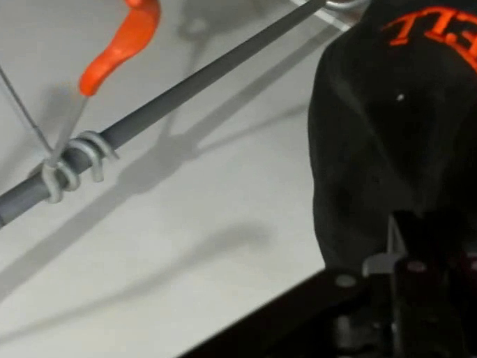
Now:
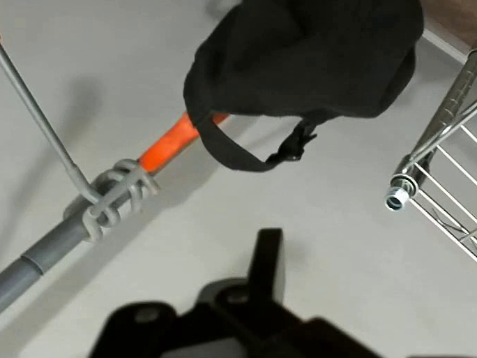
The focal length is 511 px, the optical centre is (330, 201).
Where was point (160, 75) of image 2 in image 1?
[133, 83]
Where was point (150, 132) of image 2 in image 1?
hidden
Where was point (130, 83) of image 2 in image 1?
[104, 90]
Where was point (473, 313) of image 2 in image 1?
hidden
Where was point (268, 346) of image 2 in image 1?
on the gripper
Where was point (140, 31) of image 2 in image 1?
hidden
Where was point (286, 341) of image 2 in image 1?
on the gripper
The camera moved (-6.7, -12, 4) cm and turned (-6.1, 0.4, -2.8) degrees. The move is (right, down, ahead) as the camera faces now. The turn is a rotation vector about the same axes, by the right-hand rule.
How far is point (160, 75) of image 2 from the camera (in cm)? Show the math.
In image 1: (133, 83)
Lens distortion: small
With the camera's turn undone = (133, 83) rotated by (6.1, -0.4, 2.8) degrees = (130, 14)
Disparity in y = 14 - 75 = -61 px
Pixels from centre = 14 - 201 = -187 px
Depth = (focal length · move down - pixels from centre · move ahead) / disparity = (511 · (-12) - (-187) · 4) / (-61) = (-6132 - (-748)) / (-61) = -5384 / (-61) = 88.3 cm
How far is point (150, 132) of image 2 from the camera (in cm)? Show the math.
In image 1: hidden, so can't triangulate
Depth by eye ≈ 81.0 cm
